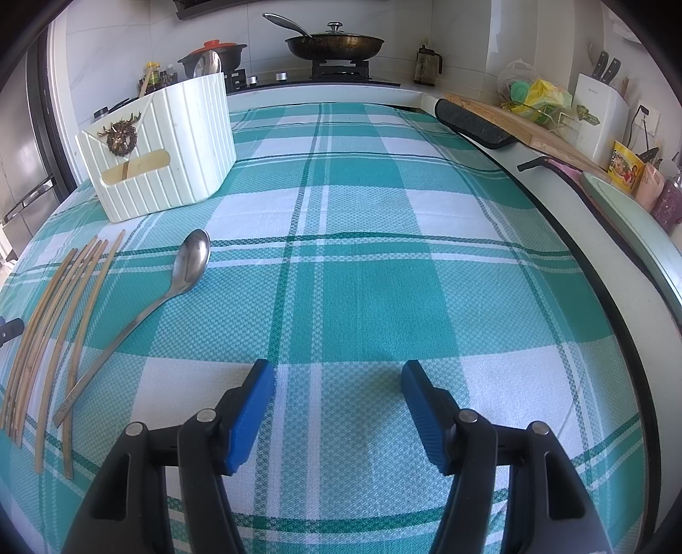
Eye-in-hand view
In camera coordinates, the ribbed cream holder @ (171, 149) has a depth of 0.174 meters.
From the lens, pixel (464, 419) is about 0.070 meters away.
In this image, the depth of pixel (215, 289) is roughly 0.156 meters.
